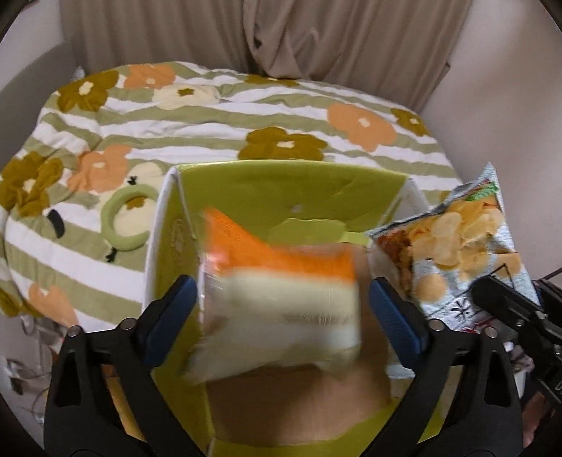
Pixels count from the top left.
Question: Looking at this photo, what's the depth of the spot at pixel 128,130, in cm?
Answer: It's about 59.3 centimeters away.

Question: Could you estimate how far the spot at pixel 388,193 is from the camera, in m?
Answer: About 0.249 meters.

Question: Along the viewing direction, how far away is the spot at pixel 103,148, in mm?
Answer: 561 millimeters from the camera.

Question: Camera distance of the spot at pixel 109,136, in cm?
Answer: It's 57.3 centimeters away.

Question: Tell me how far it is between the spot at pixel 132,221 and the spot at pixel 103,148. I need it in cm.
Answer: Roughly 36.3 centimeters in a straight line.

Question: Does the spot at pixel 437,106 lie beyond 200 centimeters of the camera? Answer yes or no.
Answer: no

